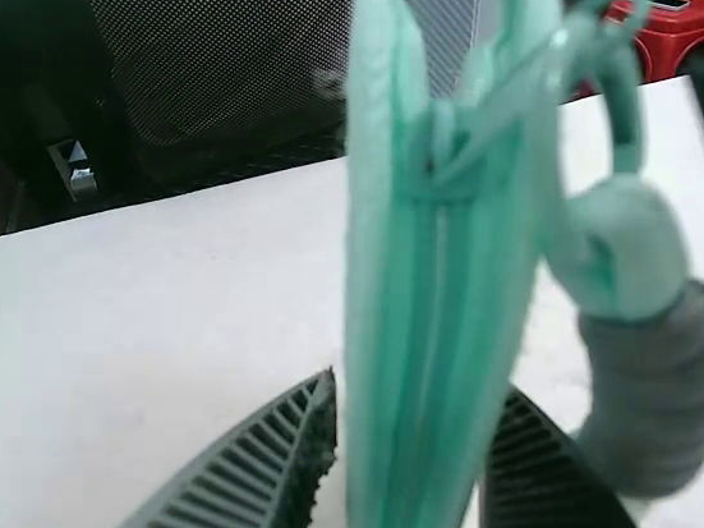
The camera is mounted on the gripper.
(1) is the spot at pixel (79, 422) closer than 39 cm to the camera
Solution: Yes.
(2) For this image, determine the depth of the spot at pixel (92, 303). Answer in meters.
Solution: 0.363 m.
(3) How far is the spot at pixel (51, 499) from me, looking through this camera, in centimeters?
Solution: 26.7 cm.
